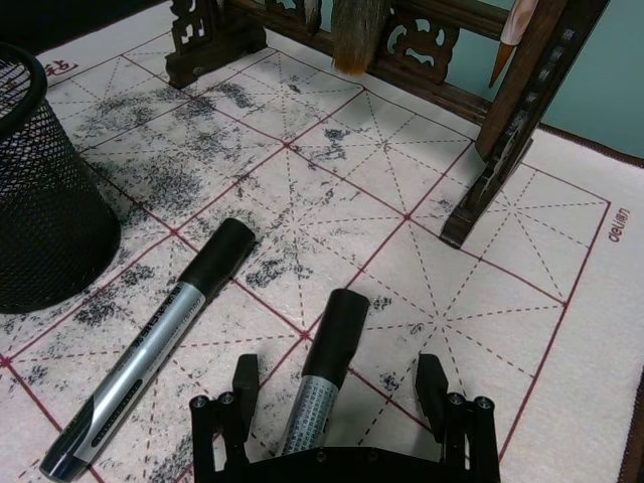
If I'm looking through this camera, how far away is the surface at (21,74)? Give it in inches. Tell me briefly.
The estimated depth of the surface at (21,74) from the camera is 7.0 inches.
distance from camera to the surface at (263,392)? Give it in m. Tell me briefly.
In this image, the depth of the surface at (263,392) is roughly 0.181 meters.
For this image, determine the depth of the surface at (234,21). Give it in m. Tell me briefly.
The surface at (234,21) has a depth from the camera of 0.328 meters.
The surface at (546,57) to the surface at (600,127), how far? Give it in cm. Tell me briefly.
As the crow flies, the surface at (546,57) to the surface at (600,127) is 15.7 centimeters.
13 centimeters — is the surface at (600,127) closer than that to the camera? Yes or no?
No
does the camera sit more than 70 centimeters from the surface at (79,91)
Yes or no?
No
